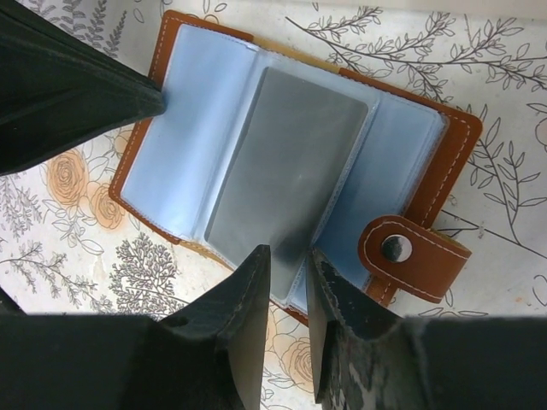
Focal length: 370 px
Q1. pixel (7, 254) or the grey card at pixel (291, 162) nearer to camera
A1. grey card at pixel (291, 162)

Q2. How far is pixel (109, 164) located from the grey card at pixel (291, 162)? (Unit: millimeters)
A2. 121

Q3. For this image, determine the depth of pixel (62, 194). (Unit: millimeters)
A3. 240

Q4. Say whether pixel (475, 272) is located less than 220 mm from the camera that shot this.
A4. yes

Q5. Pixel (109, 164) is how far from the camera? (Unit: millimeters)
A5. 218

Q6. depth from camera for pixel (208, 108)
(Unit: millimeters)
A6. 171

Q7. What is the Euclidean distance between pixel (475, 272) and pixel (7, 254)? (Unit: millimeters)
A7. 305

